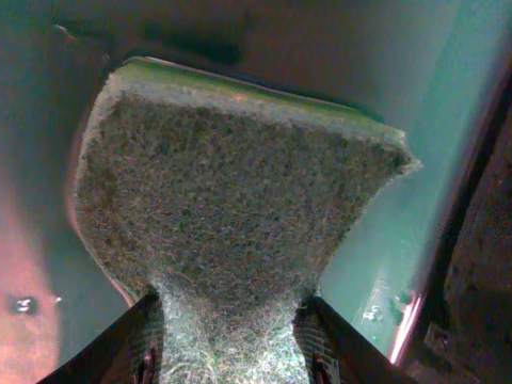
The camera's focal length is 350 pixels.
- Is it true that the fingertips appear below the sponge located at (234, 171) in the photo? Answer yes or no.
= yes
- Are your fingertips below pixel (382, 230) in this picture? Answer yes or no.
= yes
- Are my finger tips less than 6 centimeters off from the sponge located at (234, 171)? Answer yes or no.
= yes
